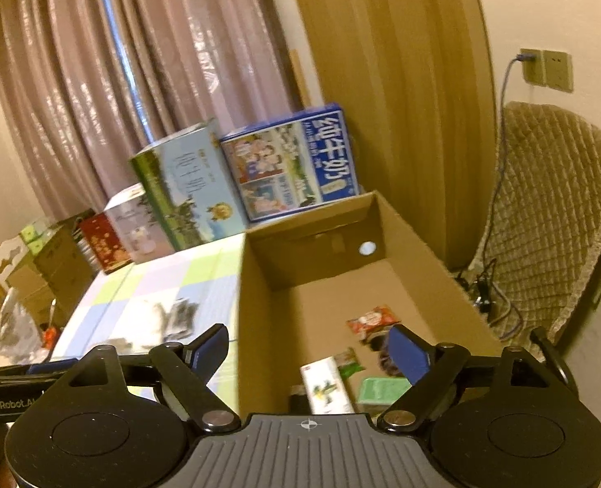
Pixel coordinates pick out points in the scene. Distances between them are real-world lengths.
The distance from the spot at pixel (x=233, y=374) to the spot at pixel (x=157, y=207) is 458 millimeters.
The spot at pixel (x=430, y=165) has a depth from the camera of 799 millimeters.
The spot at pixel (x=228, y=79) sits 1345 millimeters from the camera.
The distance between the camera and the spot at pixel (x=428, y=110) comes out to 717 millimeters.
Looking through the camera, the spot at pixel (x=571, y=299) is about 462 millimeters away.
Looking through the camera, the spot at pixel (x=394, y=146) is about 764 millimeters away.
